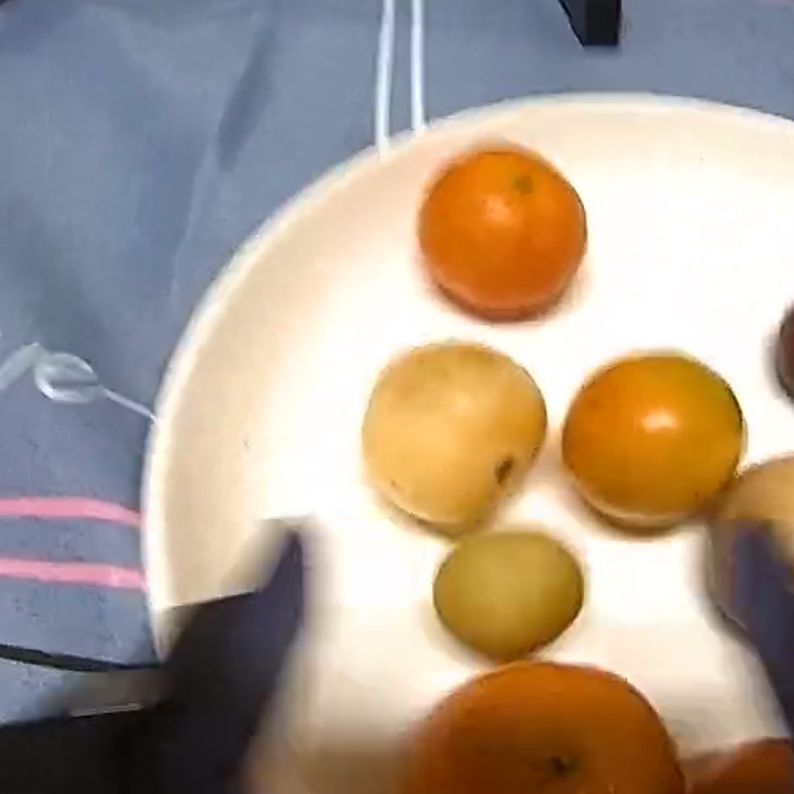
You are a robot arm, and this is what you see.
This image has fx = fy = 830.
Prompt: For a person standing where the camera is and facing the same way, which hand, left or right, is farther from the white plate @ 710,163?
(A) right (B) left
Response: (B) left

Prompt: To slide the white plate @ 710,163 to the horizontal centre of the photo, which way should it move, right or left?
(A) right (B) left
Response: (B) left

